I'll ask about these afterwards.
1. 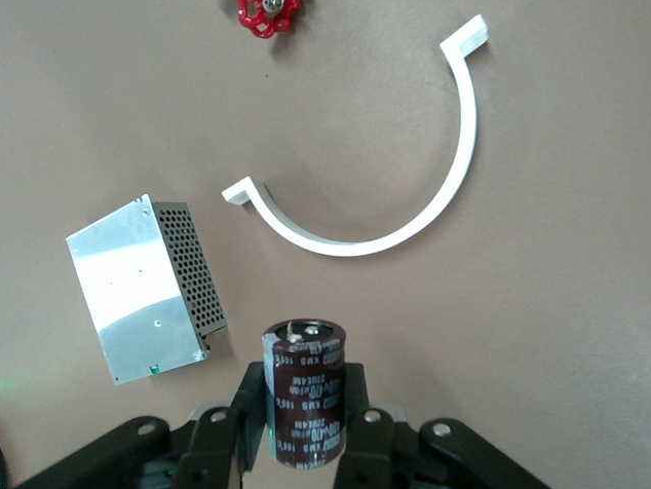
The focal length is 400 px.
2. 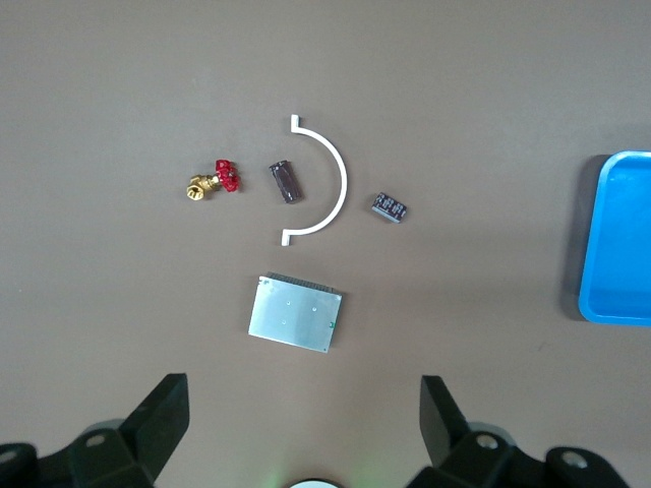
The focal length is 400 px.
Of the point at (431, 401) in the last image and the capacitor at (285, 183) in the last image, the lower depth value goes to the point at (431, 401) in the last image.
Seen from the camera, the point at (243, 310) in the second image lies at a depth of 66 centimeters.
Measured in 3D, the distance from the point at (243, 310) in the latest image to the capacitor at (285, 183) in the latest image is 22 centimeters.
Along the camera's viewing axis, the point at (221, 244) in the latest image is 64 centimeters out.
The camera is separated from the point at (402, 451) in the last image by 69 centimeters.
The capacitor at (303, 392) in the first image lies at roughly 13 centimeters from the camera.
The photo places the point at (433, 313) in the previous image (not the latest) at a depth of 26 centimeters.
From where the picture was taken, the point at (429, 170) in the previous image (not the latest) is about 26 centimeters away.
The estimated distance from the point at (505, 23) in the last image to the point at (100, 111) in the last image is 63 centimeters.
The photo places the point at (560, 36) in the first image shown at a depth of 23 centimeters.
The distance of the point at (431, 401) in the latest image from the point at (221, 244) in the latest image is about 55 centimeters.
